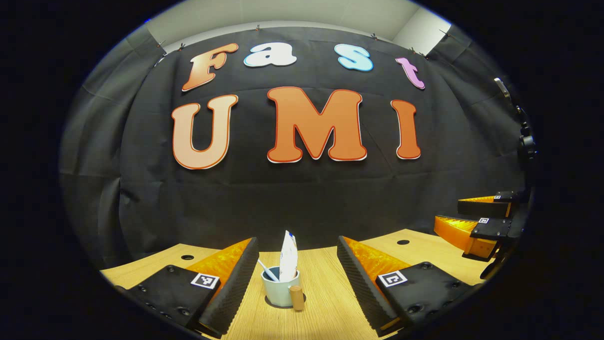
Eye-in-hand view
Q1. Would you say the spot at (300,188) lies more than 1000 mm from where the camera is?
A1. Nope.

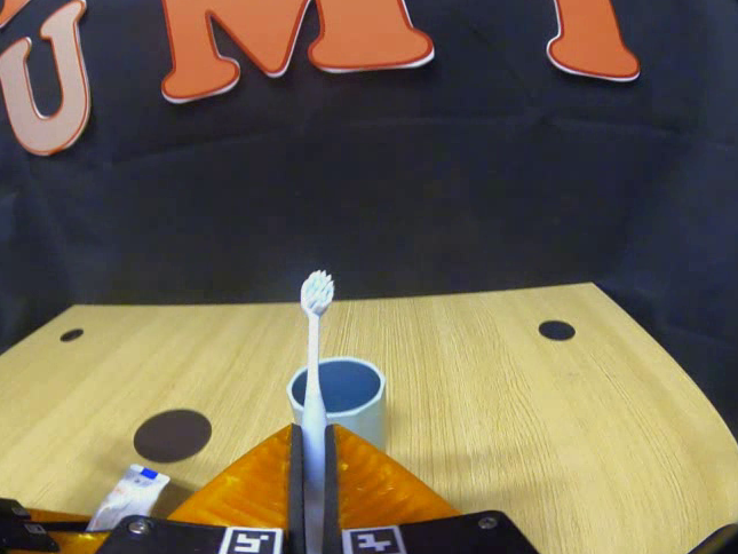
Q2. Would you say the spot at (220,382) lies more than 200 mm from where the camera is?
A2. Yep.

